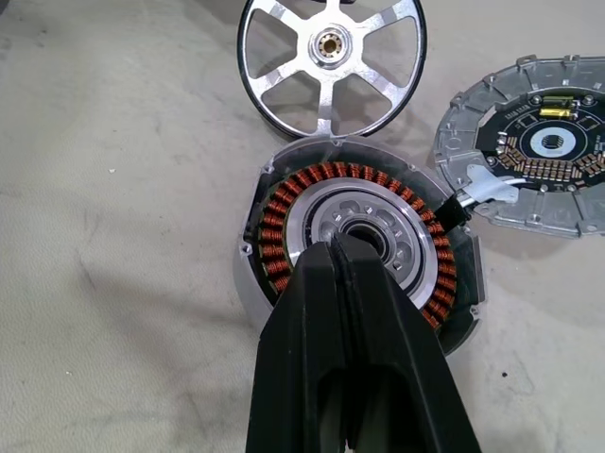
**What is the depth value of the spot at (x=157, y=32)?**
0.195 m.

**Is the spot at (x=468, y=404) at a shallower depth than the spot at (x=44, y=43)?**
Yes.

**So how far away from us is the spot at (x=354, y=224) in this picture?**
0.143 m.

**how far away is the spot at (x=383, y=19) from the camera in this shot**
0.169 m.

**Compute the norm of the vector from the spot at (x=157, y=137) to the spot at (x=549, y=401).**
0.197 m.

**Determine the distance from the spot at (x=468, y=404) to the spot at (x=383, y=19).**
0.168 m.

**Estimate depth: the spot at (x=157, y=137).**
0.163 m.

